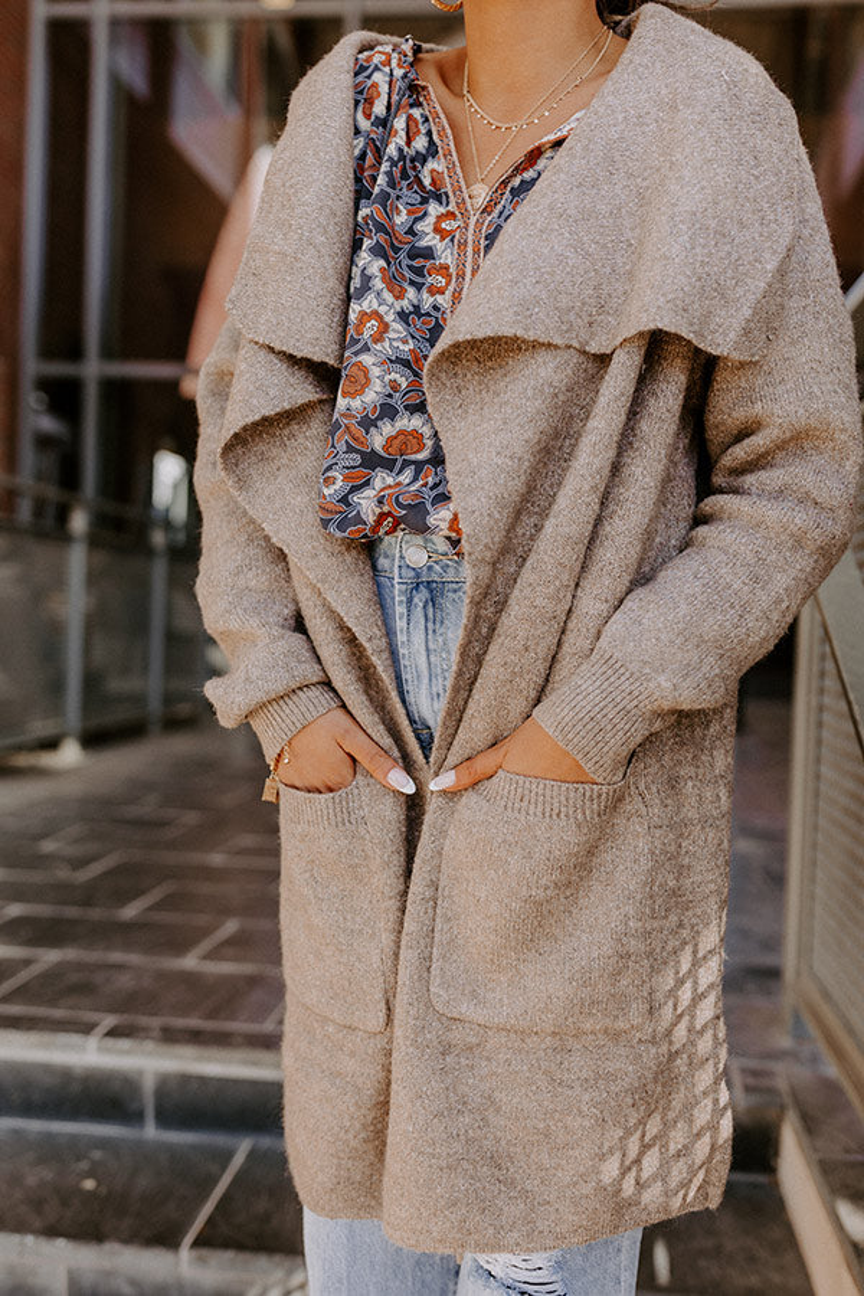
**Question:** To pick up the ribbed cuff near (599, 716), how wide is it across? Roughly is fine. Tell me briefly.
**Answer:** 0.1 metres or so.

**Question:** How much distance separates the camera from the layered necklace near (524, 121)? Roughly is fine. Tell me briefly.
**Answer:** 1.3 metres, roughly.

**Question:** For this image, determine the depth of the floral blouse. Roughly is fine. Answer in a sentence.
**Answer:** It's about 1.3 metres away.

